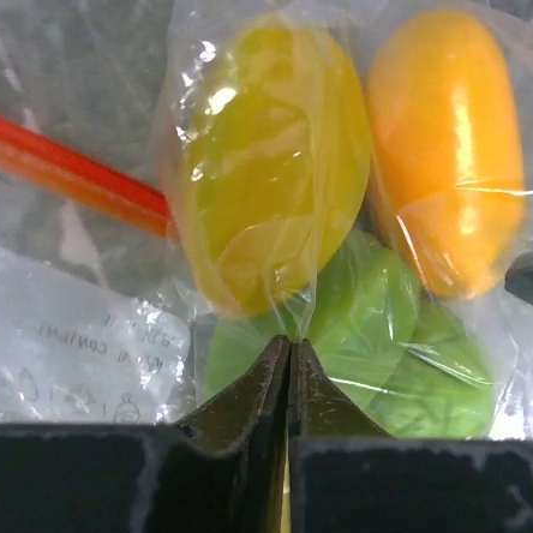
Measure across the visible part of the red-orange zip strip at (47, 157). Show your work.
Actual size ≈ 1.4 cm
Edge pixels: (36, 183), (54, 141)
Size in pixels = sqrt((54 - 36)^2 + (183 - 141)^2) = 46 px
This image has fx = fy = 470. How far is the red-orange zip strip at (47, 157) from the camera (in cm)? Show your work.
Depth = focal length * actual size / size in pixels = 470 * 1.4 / 46 = 14.3 cm
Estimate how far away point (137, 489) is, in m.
0.033
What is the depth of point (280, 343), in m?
0.136
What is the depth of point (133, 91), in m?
0.155
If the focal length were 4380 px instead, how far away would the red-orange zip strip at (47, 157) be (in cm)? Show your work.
Depth = focal length * actual size / size in pixels = 4380 * 1.4 / 46 = 133.3 cm
